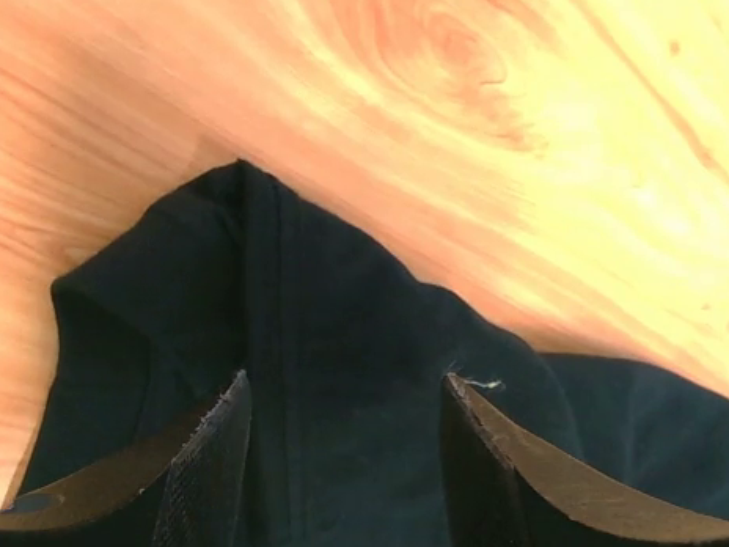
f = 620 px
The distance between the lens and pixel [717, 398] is 311 mm.
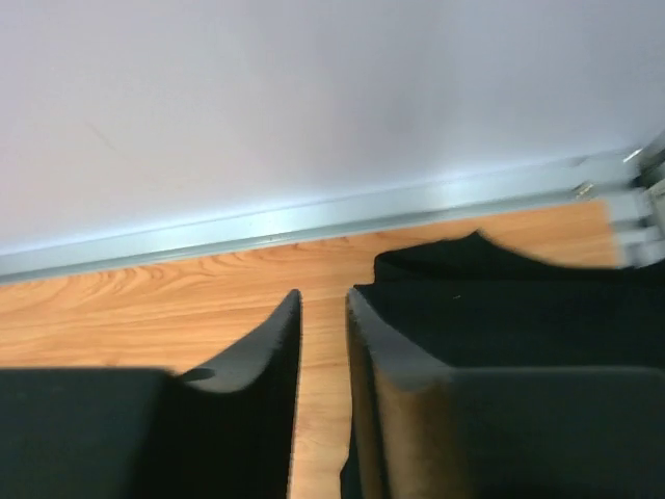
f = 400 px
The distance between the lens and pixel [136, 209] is 314 mm.
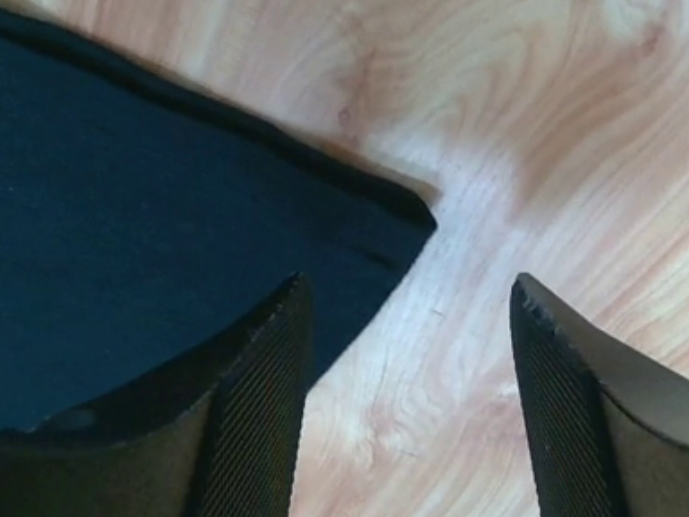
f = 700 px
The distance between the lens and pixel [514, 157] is 145 mm.
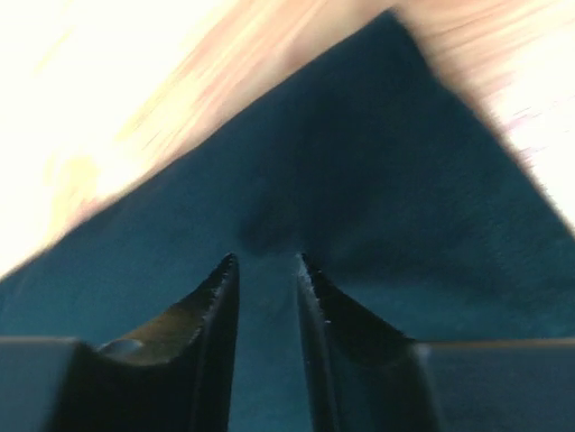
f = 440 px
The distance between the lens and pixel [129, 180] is 170 mm.
